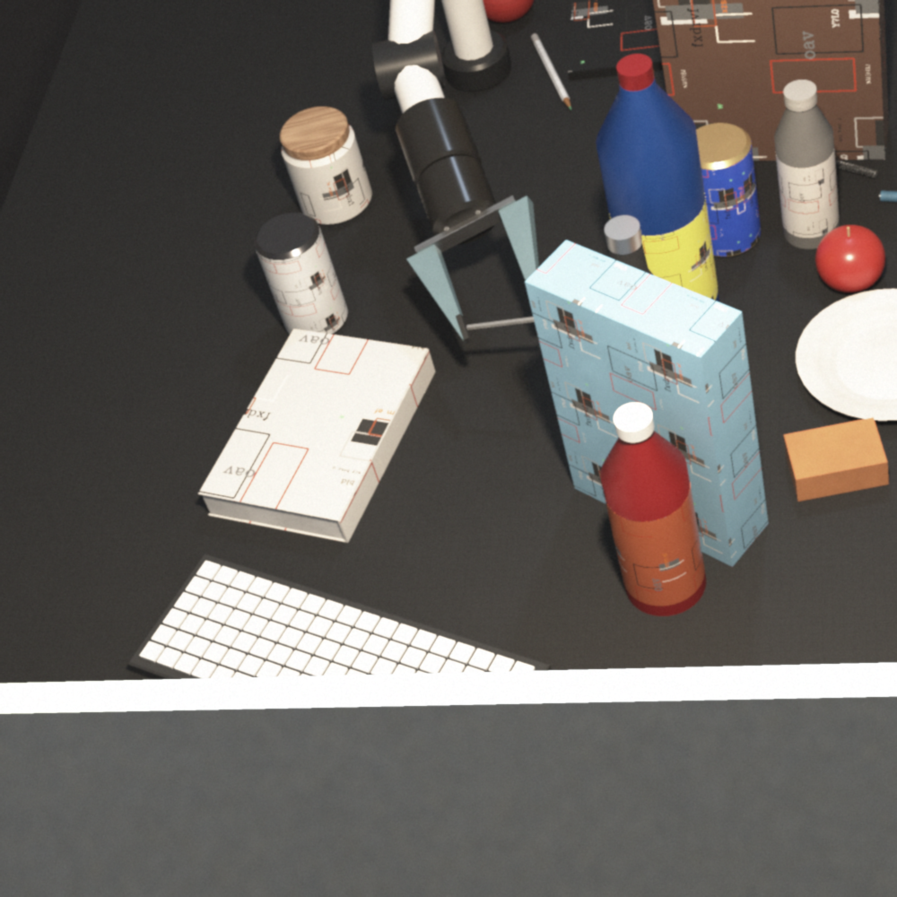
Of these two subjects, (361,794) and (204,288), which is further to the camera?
(204,288)

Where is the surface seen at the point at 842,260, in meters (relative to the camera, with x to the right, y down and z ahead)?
(0.368, -0.175, 1.759)

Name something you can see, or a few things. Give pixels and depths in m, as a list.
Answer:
- bolt (855, 168): 1.898 m

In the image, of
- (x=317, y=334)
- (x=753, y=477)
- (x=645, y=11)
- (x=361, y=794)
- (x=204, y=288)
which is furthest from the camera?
(x=645, y=11)

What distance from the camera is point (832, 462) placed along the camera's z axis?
1629mm

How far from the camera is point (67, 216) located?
2.124 meters

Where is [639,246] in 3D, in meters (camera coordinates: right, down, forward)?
(0.160, -0.170, 1.587)

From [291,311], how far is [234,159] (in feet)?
1.080

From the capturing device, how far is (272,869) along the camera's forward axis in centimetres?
118.6

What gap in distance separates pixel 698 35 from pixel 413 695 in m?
1.014

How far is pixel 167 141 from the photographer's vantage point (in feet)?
7.146

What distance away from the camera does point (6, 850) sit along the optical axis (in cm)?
120.6

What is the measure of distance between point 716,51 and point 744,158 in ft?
0.453

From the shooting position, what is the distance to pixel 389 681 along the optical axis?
1.035 m

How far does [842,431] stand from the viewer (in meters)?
1.649

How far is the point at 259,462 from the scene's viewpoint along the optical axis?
1767 mm

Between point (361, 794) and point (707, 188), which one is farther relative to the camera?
point (707, 188)

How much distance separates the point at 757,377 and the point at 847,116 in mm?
313
